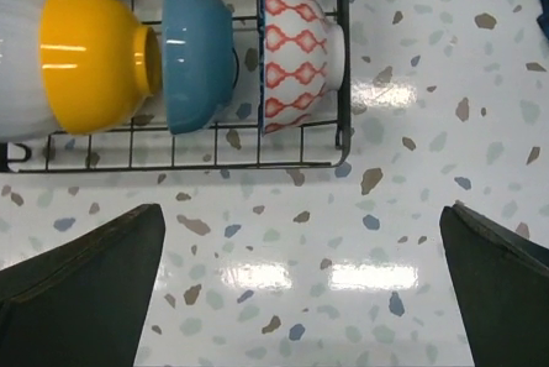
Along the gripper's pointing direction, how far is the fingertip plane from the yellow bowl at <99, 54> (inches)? 6.9 in.
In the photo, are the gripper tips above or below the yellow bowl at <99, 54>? Below.
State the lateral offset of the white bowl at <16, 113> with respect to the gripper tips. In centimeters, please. Left: 18.8 cm.
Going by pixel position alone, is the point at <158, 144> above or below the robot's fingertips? Above.
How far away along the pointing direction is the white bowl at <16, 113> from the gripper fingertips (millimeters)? 141 mm.
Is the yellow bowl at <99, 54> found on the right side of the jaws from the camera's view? No.
